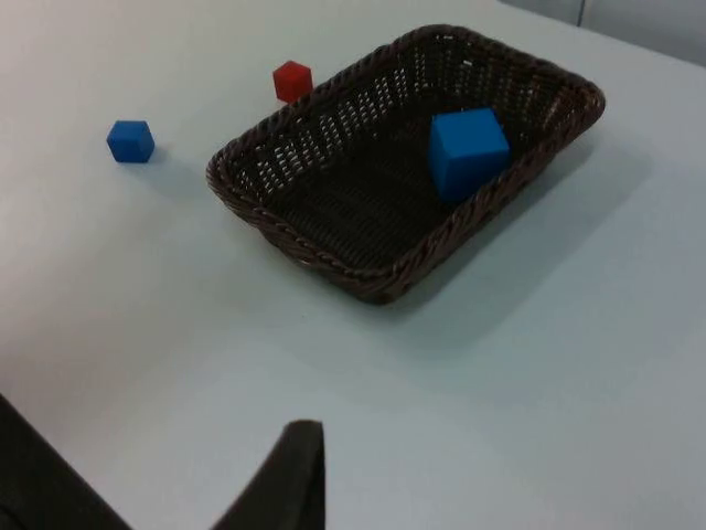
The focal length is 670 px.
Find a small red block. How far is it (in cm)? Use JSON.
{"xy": [292, 76], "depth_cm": 65.9}
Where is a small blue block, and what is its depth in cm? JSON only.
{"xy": [130, 142], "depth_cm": 61.1}
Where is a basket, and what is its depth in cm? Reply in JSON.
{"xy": [329, 177], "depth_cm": 58.5}
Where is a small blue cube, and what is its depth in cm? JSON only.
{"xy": [469, 149], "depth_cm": 51.4}
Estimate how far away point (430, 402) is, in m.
0.442
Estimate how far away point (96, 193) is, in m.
0.602
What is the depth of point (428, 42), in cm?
62.3
